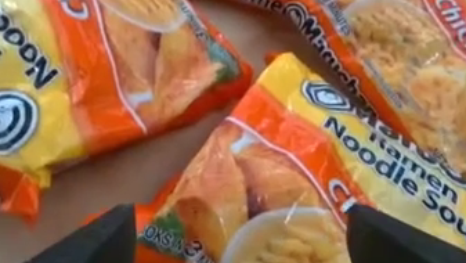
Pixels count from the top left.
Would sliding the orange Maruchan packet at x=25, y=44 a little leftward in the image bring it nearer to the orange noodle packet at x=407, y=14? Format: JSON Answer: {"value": "no"}
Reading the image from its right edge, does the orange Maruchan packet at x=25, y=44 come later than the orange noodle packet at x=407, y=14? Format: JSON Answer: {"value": "yes"}
